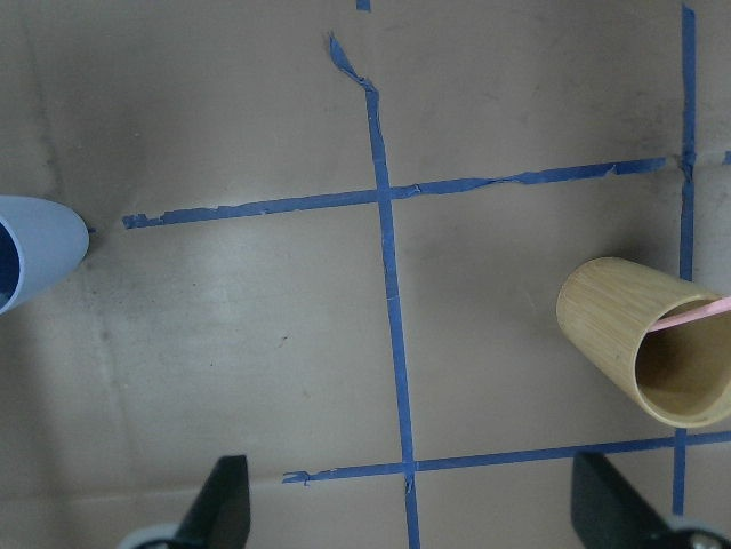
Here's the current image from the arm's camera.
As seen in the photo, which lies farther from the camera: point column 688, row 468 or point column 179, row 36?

point column 688, row 468

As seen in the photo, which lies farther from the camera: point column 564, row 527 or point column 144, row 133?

point column 564, row 527

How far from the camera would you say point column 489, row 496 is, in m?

0.47 meters

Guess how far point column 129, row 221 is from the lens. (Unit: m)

0.42 meters

